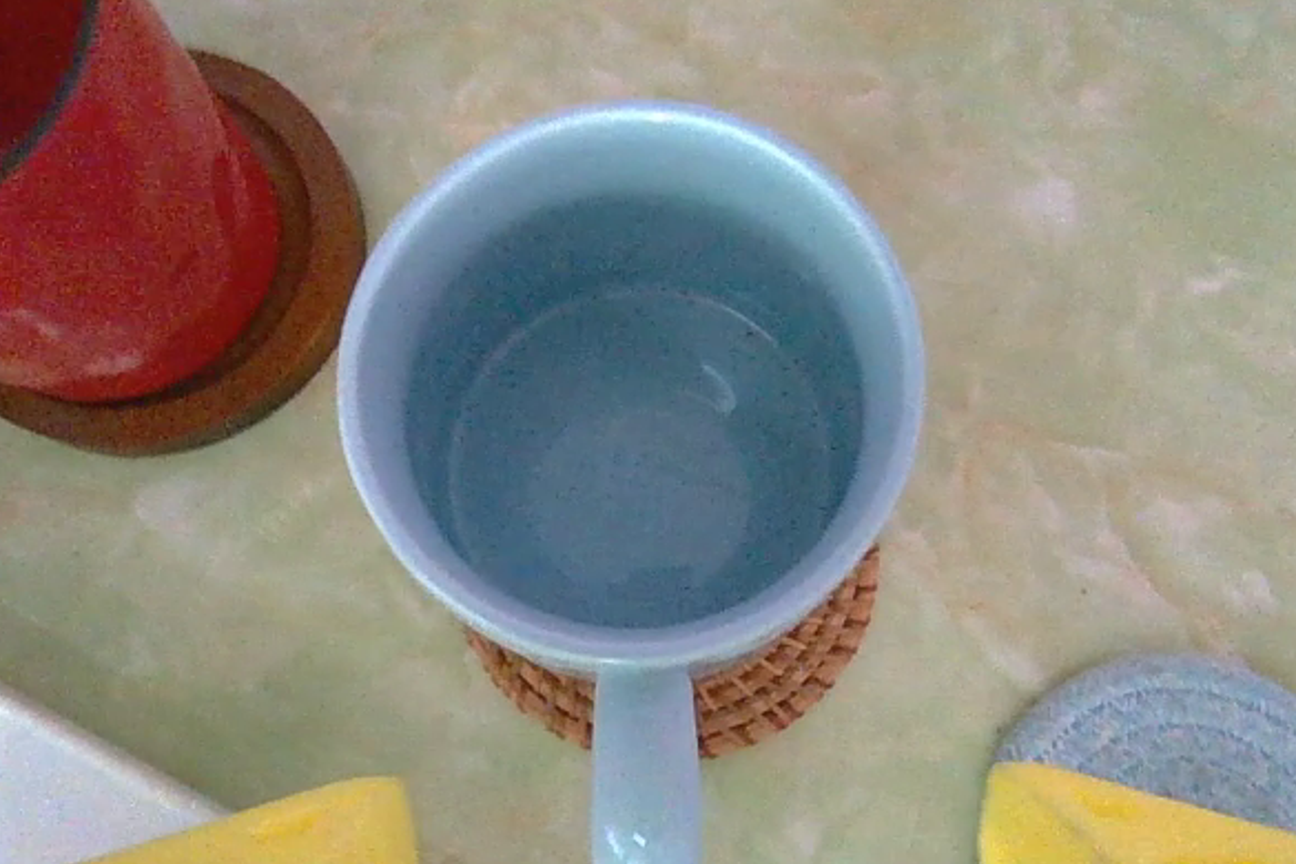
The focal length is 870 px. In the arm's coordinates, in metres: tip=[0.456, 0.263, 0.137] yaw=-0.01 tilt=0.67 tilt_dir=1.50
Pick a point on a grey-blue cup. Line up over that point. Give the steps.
Grey-blue cup: at (632, 384)
Where the gripper would land: (687, 773)
Offset right in the image ≈ -0.010 m
Offset up in the image ≈ 0.086 m
Image right, in the arm's axes = (cos(yaw), sin(yaw)) = (cos(-0.01), sin(-0.01)) = (1.000, -0.010)
Image up, in the arm's axes = (-sin(yaw), cos(yaw)) = (0.010, 1.000)
Move = offset right × image right + offset up × image up = -0.010 × (1.000, -0.010) + 0.086 × (0.010, 1.000) = (-0.009, 0.086) m
Goal = tip + move = (0.456, 0.263) + (-0.009, 0.086) = (0.447, 0.349) m
Length of the move = √((-0.009)² + 0.086²) = 0.086 m
Lined up before moving (within 0.02 m)? 0.086 ≥ 0.02, so no
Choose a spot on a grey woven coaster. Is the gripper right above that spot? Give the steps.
Grey woven coaster: at (1210, 718)
Where the gripper would land: (687, 773)
Offset right in the image ≈ 0.132 m
Offset up in the image ≈ 0.000 m
Image right, in the arm's axes = (cos(yaw), sin(yaw)) = (cos(-0.01), sin(-0.01)) = (1.000, -0.010)
Image up, in the arm's axes = (-sin(yaw), cos(yaw)) = (0.010, 1.000)
Move = offset right × image right + offset up × image up = 0.132 × (1.000, -0.010) + 0.000 × (0.010, 1.000) = (0.132, -0.001) m
Goal = tip + move = (0.456, 0.263) + (0.132, -0.001) = (0.588, 0.262) m
Length of the move = √(0.132² + (-0.001)²) = 0.132 m
Lined up (within 0.02 m)? 0.132 ≥ 0.02, so no
